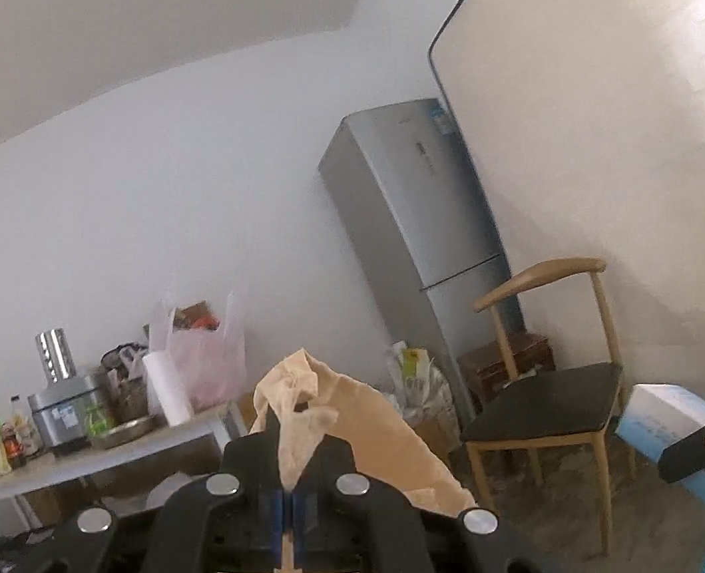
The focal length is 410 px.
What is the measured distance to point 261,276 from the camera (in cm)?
230.2

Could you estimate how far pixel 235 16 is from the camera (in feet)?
6.959

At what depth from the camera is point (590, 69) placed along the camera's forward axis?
3.451 feet

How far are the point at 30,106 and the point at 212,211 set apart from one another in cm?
149.1

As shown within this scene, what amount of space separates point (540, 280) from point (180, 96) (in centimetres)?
241.1

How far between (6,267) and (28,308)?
0.335 m

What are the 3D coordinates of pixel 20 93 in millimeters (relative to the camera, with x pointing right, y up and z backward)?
(-1957, 1241, -1672)

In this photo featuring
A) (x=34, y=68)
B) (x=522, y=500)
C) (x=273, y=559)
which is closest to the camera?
(x=273, y=559)

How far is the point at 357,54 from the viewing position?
2.676 metres

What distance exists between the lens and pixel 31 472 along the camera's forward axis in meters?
0.751

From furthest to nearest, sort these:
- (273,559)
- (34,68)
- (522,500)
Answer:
(34,68), (522,500), (273,559)

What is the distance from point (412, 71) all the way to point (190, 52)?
1491 mm

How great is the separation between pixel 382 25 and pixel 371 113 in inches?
45.33

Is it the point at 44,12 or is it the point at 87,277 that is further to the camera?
the point at 87,277

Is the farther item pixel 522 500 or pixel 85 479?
pixel 85 479

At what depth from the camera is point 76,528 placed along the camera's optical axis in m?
0.054

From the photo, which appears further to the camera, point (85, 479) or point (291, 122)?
point (291, 122)

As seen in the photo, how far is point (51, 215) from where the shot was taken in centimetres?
203.1

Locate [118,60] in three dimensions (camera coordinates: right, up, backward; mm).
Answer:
(-1396, 1453, -1967)

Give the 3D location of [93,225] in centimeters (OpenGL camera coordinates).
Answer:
(-154.7, 39.3, -209.9)

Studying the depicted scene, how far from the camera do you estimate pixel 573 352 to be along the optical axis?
152.4 centimetres

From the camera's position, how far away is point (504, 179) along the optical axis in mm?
1696

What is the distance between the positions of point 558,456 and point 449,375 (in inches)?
26.92
